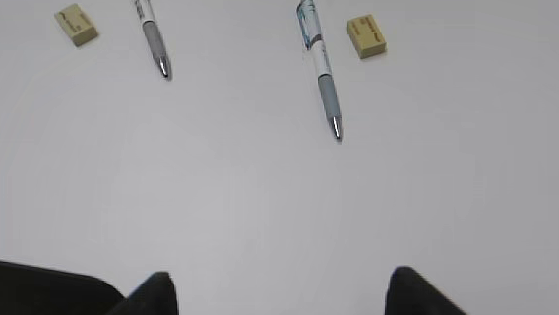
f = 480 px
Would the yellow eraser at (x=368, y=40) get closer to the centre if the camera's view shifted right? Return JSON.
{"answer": "yes"}
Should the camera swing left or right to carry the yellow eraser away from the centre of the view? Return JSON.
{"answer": "left"}
